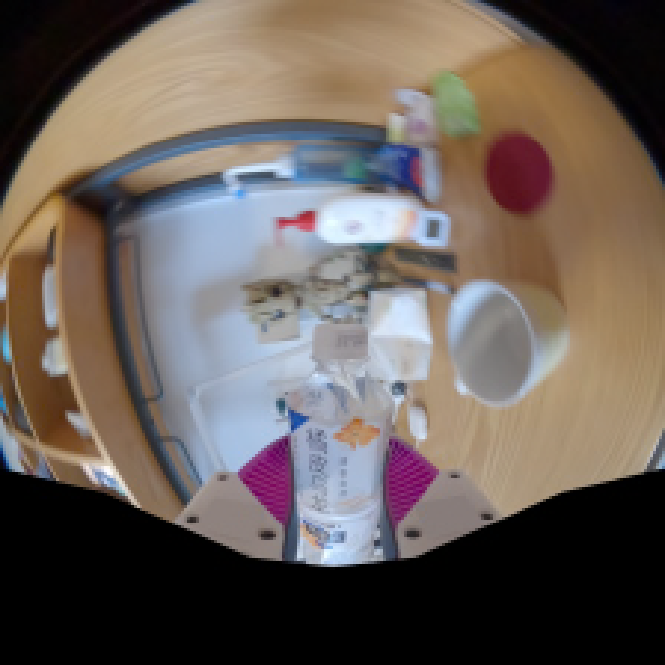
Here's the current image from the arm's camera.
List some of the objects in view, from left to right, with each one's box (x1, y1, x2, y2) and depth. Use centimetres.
1. small white plastic object: [223, 154, 294, 199]; 31.6 cm
2. small white plastic object: [315, 193, 451, 246]; 29.4 cm
3. white paper box: [368, 288, 433, 383]; 34.3 cm
4. small white plastic object: [386, 113, 407, 145]; 27.7 cm
5. small white plastic object: [407, 404, 428, 448]; 39.2 cm
6. white mug: [448, 279, 570, 407]; 19.8 cm

